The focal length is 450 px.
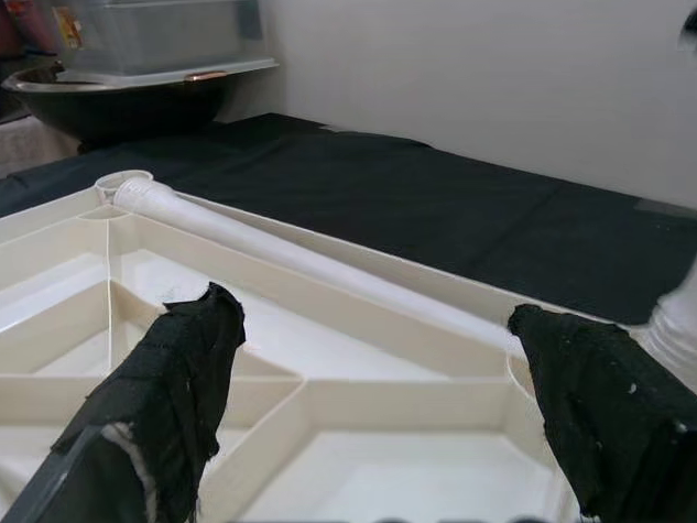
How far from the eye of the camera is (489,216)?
43.9 cm

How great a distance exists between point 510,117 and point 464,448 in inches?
18.94

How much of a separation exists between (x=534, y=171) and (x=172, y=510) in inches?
23.13

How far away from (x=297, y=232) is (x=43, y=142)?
0.760 meters

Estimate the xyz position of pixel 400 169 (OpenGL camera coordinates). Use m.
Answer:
(0.066, 0.115, -0.560)

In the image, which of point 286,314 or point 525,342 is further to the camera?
point 286,314

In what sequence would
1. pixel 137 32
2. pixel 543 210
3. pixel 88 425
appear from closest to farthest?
pixel 88 425
pixel 543 210
pixel 137 32

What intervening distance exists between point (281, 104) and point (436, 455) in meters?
0.752

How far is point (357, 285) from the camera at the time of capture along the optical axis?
0.871 feet

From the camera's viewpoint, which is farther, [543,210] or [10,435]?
[543,210]

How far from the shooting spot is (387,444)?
0.650ft

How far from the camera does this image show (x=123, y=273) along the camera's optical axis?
0.331 m

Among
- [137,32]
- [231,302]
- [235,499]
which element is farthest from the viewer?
[137,32]

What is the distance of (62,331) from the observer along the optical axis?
0.256m

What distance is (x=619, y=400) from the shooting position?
6.9 centimetres

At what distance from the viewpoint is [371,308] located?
0.815 feet

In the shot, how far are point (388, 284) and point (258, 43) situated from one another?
65.0cm

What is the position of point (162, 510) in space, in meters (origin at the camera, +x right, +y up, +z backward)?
(-0.027, -0.036, -0.065)

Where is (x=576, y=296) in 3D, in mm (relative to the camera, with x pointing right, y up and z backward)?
(163, -25, -316)

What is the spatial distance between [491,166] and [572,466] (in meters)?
0.534

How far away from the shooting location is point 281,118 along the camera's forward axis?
0.802 m

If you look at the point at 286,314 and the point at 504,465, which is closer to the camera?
the point at 504,465

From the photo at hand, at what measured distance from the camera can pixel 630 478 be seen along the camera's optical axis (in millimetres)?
66
